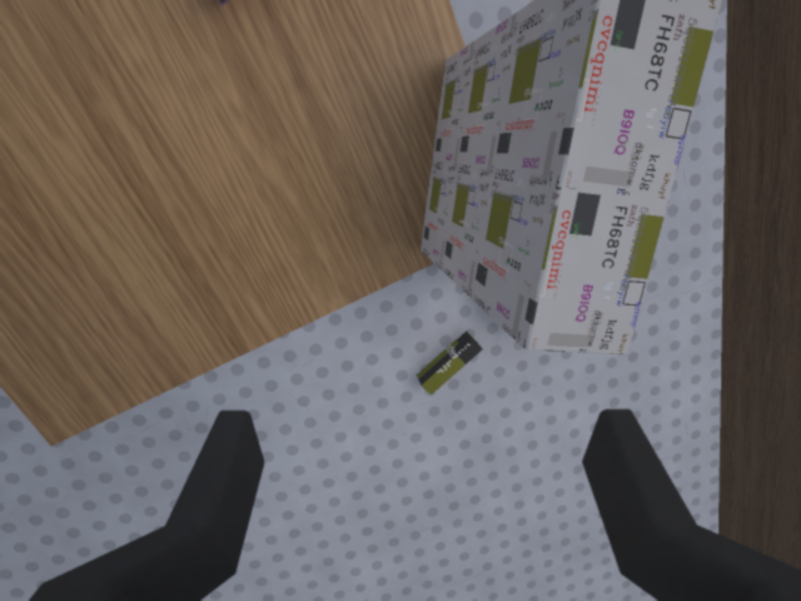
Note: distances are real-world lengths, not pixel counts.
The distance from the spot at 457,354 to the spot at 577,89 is 242 mm.
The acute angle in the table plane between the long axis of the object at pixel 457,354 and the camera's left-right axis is 42 degrees.
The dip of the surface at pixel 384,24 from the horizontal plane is 0 degrees.
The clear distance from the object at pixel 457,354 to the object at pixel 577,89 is 61 mm.
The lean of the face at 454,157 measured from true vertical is 0 degrees.
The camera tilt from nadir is 20 degrees.
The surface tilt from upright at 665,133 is 90 degrees.
